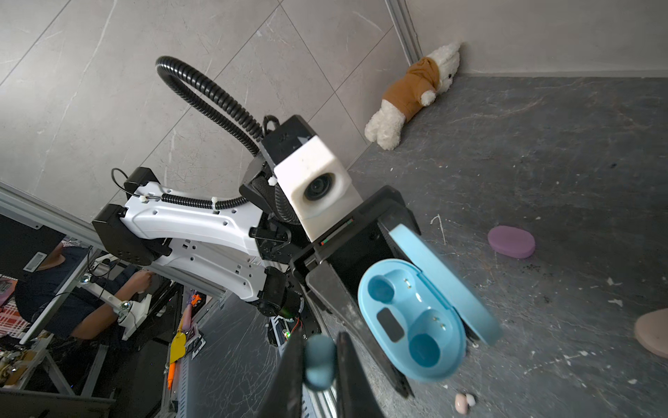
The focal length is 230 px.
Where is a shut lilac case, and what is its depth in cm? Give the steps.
Location: (511, 241)
Endpoints: (507, 255), (515, 227)
Apparent size = √((515 − 507)² + (255 − 227)²) = 29 px
True size ≈ 4.6 cm
Depth = focal length × true size ÷ apparent size = 230 × 4.6 ÷ 29 = 36.5 cm
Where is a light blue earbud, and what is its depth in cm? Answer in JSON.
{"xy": [319, 362], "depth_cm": 8.2}
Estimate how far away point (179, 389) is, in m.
0.707
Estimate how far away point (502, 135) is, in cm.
49.6
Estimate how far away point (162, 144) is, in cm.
61.0
